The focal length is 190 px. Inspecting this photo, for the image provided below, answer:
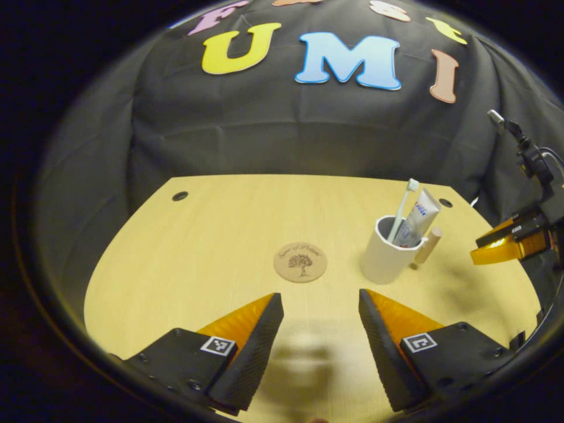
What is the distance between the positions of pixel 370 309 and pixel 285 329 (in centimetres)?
18.2

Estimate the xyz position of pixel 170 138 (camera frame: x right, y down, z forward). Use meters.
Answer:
(-0.509, -0.357, 0.669)

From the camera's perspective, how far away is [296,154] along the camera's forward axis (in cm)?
68.5

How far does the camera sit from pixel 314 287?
0.283 metres

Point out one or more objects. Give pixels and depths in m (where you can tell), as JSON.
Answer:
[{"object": "round coaster", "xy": [299, 262], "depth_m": 0.326}, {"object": "wooden desktop", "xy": [207, 247], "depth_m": 0.371}, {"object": "white cup", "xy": [385, 262], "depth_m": 0.230}, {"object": "toothpaste tube", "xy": [417, 212]}, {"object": "wooden handle", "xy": [429, 245], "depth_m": 0.227}]

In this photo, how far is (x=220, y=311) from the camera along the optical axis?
0.824ft

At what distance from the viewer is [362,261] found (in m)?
0.289

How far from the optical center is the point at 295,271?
310 millimetres

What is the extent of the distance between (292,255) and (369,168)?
1.798 ft

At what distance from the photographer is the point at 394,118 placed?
1.725 ft

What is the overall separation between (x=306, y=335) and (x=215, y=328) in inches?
7.40

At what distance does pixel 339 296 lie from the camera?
0.863 feet

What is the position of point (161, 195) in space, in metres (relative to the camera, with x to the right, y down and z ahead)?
(-0.440, -0.068, 0.576)

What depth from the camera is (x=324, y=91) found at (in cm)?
52.5

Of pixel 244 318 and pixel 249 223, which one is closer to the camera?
pixel 244 318

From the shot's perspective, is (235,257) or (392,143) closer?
(235,257)

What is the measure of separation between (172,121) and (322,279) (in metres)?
0.855

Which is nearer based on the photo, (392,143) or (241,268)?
(241,268)
